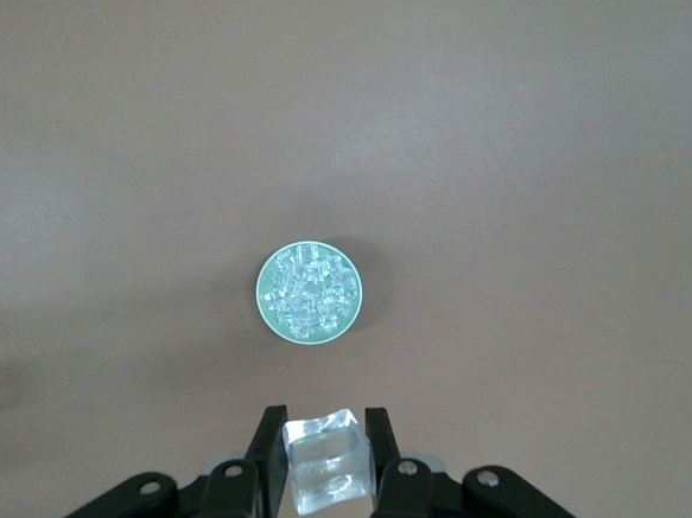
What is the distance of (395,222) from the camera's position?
24.40 inches

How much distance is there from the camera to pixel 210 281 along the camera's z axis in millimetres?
633

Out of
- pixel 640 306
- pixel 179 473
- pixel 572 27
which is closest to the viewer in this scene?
pixel 572 27

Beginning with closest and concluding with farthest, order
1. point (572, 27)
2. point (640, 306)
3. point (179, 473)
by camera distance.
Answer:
1. point (572, 27)
2. point (640, 306)
3. point (179, 473)

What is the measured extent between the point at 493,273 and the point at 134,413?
0.549 m

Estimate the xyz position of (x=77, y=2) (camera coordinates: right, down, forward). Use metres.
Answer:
(-0.334, -0.320, 0.579)

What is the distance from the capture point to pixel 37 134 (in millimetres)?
604

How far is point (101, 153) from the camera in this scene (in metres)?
0.608

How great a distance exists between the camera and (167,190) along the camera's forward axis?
2.017 feet

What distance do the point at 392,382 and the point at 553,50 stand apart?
49.6cm

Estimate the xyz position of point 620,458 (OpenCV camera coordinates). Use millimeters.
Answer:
(414, 301, 673)

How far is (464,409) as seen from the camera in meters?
0.661

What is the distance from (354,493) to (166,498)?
58 millimetres

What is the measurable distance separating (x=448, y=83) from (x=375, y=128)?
0.110 meters

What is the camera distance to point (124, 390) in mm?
659

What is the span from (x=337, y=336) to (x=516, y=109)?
0.377 m

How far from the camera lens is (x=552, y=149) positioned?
60.4cm

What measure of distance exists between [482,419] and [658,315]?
0.291 metres

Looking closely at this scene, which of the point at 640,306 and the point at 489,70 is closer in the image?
the point at 489,70

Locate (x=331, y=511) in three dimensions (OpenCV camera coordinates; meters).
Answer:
(-0.022, 0.383, 0.688)

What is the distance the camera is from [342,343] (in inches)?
25.44

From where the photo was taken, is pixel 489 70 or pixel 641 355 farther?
pixel 641 355

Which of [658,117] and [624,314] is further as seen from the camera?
[624,314]
